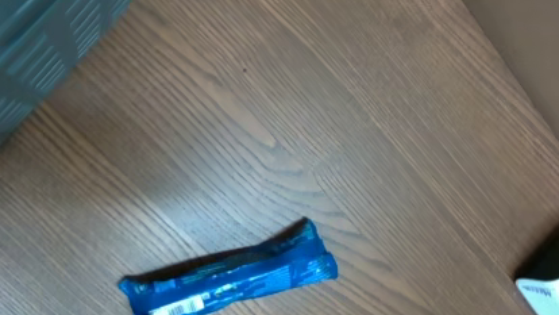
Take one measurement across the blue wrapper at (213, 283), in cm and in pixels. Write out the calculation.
Real size: about 18.1 cm
Edge pixels: (134, 312), (323, 244)
Apparent size = sqrt((323 - 134)^2 + (312 - 244)^2) = 201 px
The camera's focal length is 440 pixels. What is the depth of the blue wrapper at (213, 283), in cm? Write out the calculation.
Distance from the camera = focal length * real size / apparent size = 440 * 18.1 / 201 = 39.6 cm
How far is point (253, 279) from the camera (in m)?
0.393
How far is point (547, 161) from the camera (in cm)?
51.7
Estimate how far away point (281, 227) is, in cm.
43.2
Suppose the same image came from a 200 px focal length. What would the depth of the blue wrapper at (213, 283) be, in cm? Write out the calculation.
Distance from the camera = focal length * real size / apparent size = 200 * 18.1 / 201 = 18.0 cm
